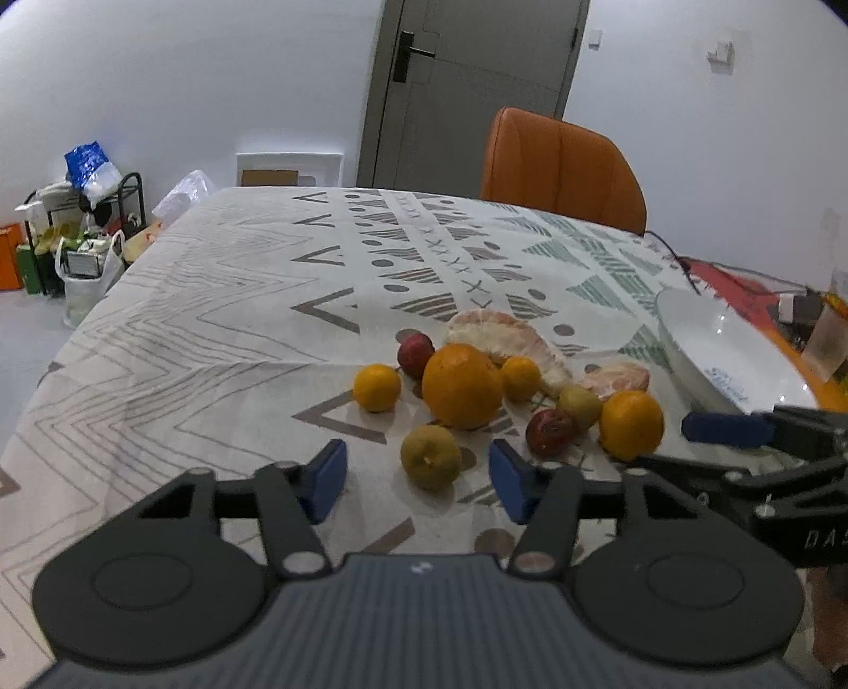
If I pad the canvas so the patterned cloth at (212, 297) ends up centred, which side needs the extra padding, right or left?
left
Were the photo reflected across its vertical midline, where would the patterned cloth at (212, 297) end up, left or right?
right
